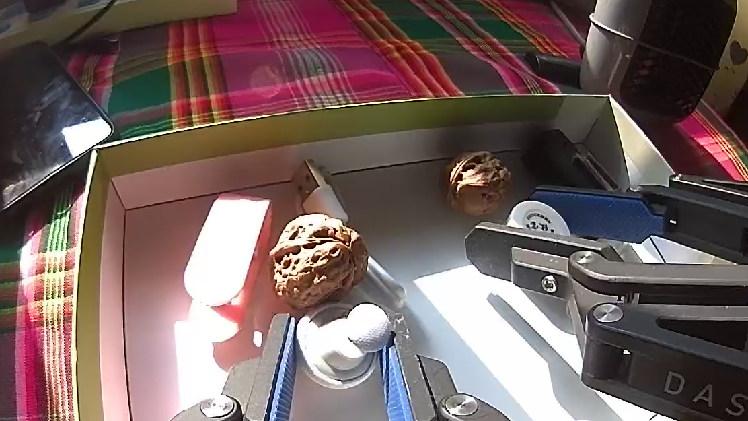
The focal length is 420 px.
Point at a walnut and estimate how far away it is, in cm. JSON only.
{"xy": [320, 256], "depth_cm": 11.5}
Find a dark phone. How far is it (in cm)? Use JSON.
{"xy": [32, 122], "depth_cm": 17.4}
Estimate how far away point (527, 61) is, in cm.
26.5
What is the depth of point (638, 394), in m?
0.063
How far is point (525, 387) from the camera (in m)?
0.124
